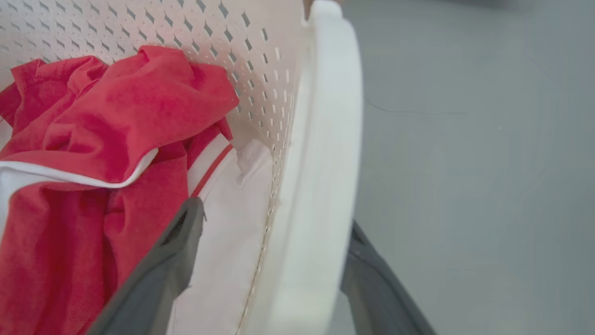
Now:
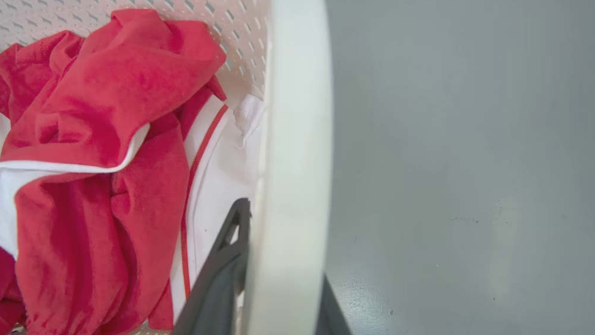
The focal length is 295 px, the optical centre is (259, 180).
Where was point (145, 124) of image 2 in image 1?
[156, 148]
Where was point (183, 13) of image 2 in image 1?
[206, 58]
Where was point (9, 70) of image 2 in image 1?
[26, 82]
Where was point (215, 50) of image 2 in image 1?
[231, 93]
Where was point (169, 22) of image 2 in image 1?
[192, 63]
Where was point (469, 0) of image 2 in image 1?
[447, 87]
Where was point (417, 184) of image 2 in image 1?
[399, 242]
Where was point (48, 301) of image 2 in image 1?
[15, 314]
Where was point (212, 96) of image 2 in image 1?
[219, 134]
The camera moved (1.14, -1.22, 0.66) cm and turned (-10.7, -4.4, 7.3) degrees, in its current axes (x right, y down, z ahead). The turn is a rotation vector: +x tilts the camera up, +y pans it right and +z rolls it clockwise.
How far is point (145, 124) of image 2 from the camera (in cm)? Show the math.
In image 1: (156, 148)
Lens distortion: small
With the camera's turn undone = (156, 148) rotated by (10.7, 4.4, -7.3) degrees = (171, 104)
Shift in x = 171 - 145 = 26 px
Pixels from centre = 171 - 259 = -88 px
Depth = (focal length * move right - pixels from centre * move ahead) / shift = (295 * 1.14 - (-88) * 0.66) / 26 = (336.3 - (-58.08)) / 26 = 394.38 / 26 = 15.2 cm
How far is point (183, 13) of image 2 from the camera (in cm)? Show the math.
In image 1: (206, 58)
Lens distortion: small
With the camera's turn undone = (206, 58) rotated by (10.7, 4.4, -7.3) degrees = (205, -3)
Shift in x = 205 - 183 = 22 px
Pixels from centre = 205 - 259 = -54 px
Depth = (focal length * move right - pixels from centre * move ahead) / shift = (295 * 1.14 - (-54) * 0.66) / 22 = (336.3 - (-35.64)) / 22 = 371.94 / 22 = 16.9 cm
